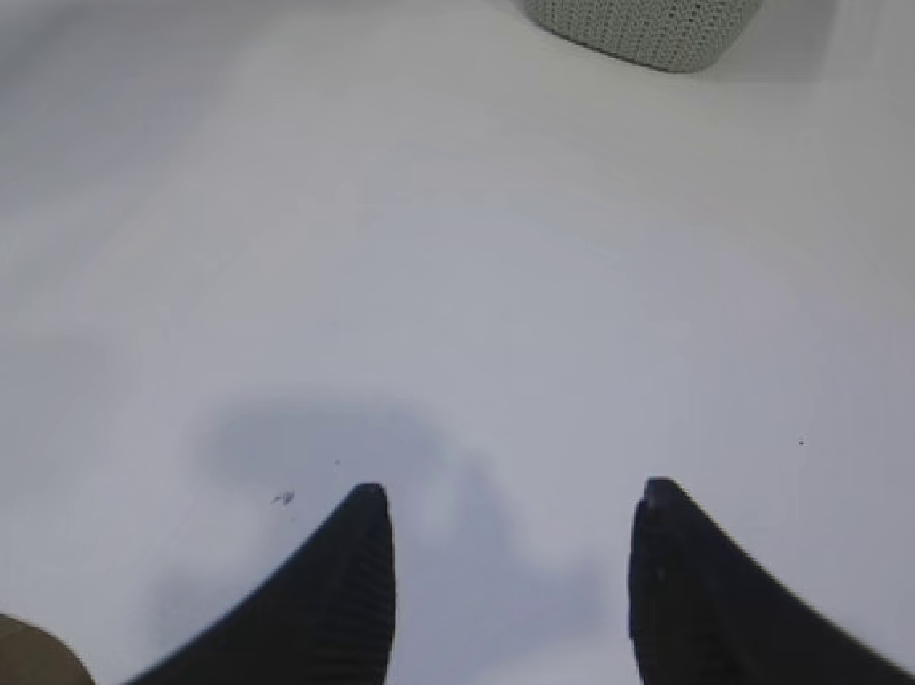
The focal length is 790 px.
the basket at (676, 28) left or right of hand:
right
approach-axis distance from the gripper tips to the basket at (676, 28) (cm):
34.7
